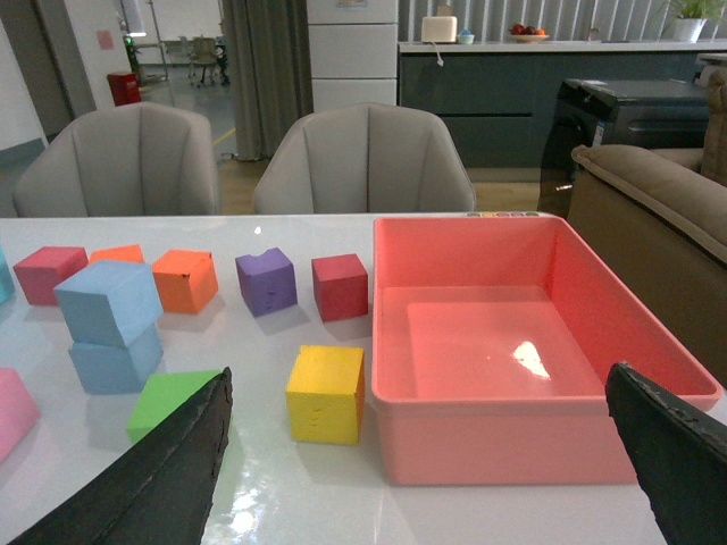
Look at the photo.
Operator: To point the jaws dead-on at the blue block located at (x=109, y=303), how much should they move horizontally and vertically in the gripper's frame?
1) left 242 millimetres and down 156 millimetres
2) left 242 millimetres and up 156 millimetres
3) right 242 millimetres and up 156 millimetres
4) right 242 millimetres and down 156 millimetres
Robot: 1
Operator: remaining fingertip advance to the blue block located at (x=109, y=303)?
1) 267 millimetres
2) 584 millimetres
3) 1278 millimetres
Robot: 1
